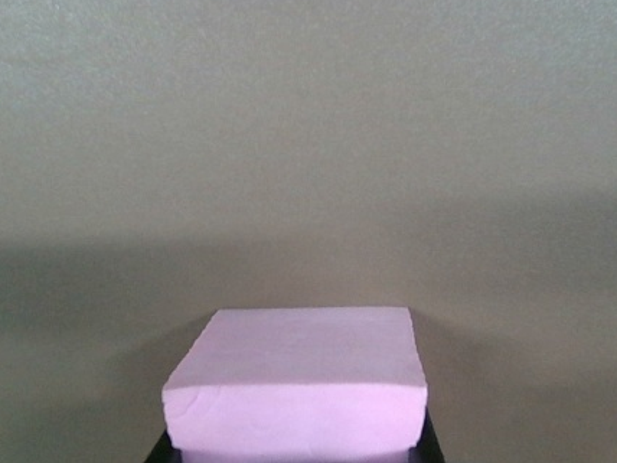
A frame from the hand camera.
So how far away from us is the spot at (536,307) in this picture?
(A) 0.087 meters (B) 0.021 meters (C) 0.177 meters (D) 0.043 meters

(C)

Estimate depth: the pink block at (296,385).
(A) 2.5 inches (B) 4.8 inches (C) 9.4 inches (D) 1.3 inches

(B)

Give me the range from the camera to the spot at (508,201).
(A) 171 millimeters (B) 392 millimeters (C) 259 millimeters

(A)

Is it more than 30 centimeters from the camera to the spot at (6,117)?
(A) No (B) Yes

(A)

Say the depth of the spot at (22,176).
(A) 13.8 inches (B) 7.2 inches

(B)

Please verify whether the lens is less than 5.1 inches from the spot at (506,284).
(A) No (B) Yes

(A)

